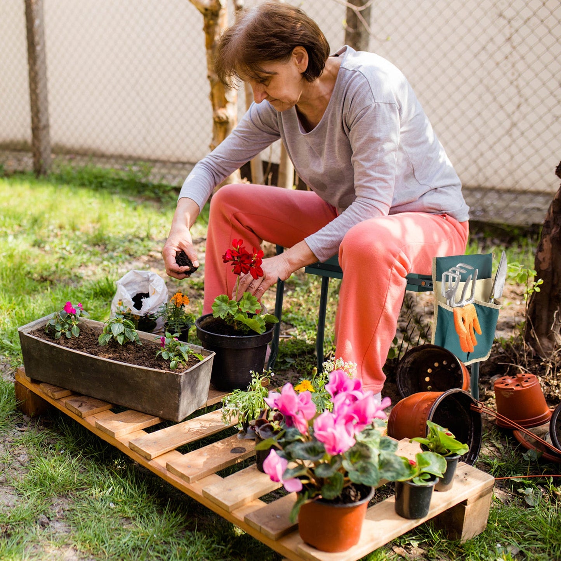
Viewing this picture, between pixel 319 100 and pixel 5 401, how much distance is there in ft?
5.36

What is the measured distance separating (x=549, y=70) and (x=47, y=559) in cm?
455

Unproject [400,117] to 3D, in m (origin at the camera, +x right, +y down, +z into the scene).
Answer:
(0.43, -0.58, 2.11)

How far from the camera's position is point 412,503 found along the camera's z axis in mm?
1458

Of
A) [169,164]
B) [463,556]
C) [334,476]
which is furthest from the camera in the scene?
[169,164]

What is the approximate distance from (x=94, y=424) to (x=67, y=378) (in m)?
0.24

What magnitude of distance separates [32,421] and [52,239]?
2.17 m

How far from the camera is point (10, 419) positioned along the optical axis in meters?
2.17

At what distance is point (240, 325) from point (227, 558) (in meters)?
0.81

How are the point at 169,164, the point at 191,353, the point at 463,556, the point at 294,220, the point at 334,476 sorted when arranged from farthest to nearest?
the point at 169,164, the point at 294,220, the point at 191,353, the point at 463,556, the point at 334,476

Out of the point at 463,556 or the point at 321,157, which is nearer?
the point at 463,556

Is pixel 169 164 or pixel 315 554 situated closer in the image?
pixel 315 554

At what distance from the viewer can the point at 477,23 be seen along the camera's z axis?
4.54 meters

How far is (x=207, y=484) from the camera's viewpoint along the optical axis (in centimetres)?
160

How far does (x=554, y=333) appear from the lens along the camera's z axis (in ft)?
8.09

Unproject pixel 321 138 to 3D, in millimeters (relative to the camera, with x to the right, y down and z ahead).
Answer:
(155, -535, 2229)

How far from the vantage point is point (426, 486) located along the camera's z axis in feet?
4.71

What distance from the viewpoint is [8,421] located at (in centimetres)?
215

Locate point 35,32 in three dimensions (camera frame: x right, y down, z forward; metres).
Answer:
(-2.35, -2.38, 5.68)

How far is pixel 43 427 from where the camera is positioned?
2.15 metres

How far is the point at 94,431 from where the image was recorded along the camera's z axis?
6.24 feet

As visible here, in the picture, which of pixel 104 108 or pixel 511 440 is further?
pixel 104 108

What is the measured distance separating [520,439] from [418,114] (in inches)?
48.6
